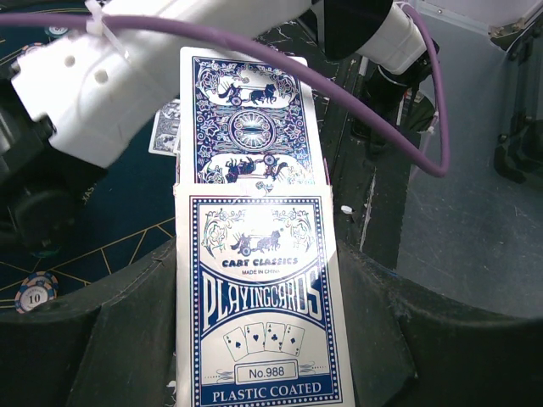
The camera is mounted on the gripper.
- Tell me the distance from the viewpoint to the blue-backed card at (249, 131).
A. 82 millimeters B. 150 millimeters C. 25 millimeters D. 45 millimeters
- B
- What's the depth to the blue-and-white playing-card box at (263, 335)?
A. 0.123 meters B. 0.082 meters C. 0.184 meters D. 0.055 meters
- A
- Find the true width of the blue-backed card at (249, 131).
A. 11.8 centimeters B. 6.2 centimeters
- B
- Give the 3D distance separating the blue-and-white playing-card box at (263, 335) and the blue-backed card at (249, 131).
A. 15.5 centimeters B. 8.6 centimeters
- B
